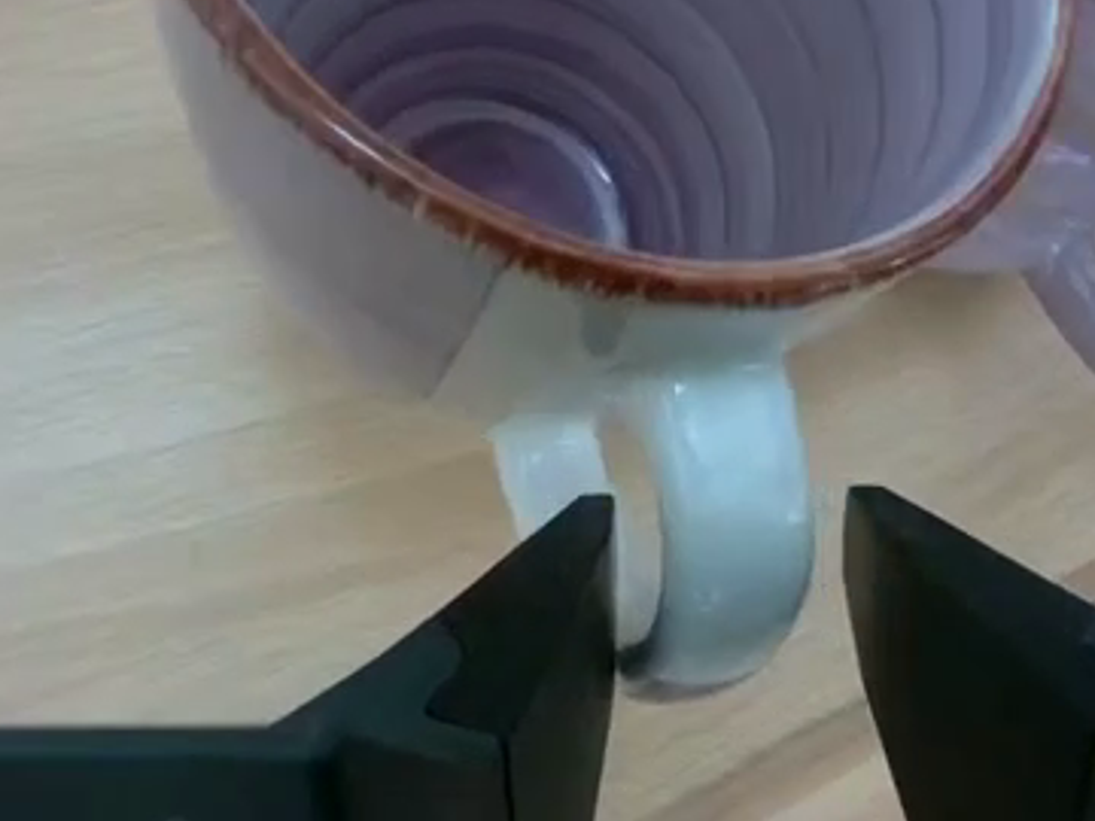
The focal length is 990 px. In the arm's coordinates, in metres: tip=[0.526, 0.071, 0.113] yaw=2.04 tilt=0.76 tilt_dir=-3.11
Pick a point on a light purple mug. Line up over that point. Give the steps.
Light purple mug: at (600, 65)
Spot straight below the gripper: (727, 533)
Error right in the picture ≈ -0.007 m
Error up in the picture ≈ 0.075 m
Picture right, in the arm's axes = (cos(yaw), sin(yaw)) = (cos(2.04), sin(2.04)) = (-0.452, 0.892)
Picture up, in the arm's axes = (-sin(yaw), cos(yaw)) = (-0.892, -0.452)
Move = error right × picture right + error up × picture up = -0.007 × (-0.452, 0.892) + 0.075 × (-0.892, -0.452) = (-0.064, -0.040) m
Goal = tip + move = (0.526, 0.071) + (-0.064, -0.040) = (0.462, 0.031) m
Distance to move = √((-0.064)² + (-0.040)²) = 0.075 m
Lined up before moving (within 0.02 m)? 0.075 ≥ 0.02, so no
